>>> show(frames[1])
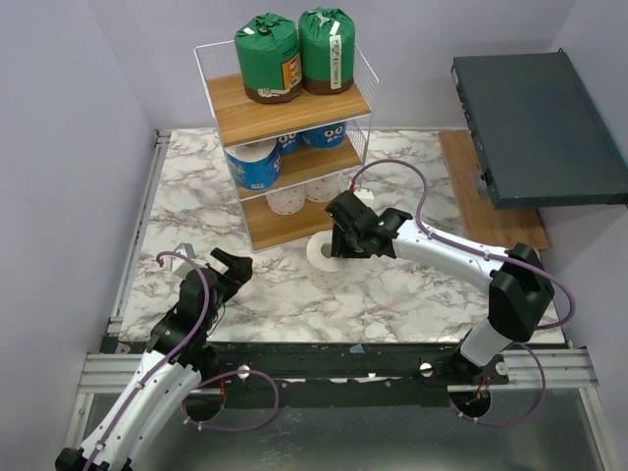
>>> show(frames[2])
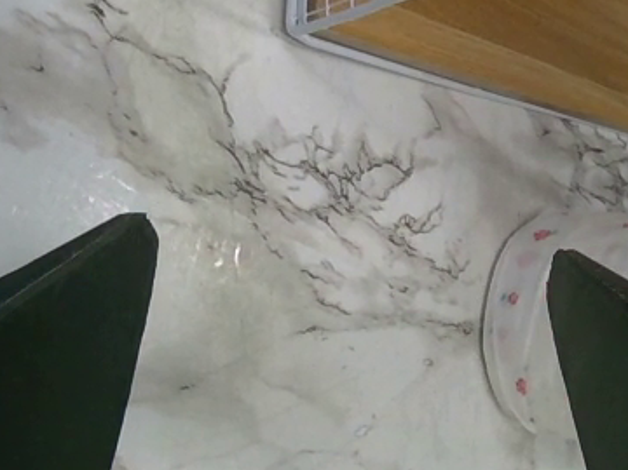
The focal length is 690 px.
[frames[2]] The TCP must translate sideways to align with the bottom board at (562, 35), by 4.2 inches right.
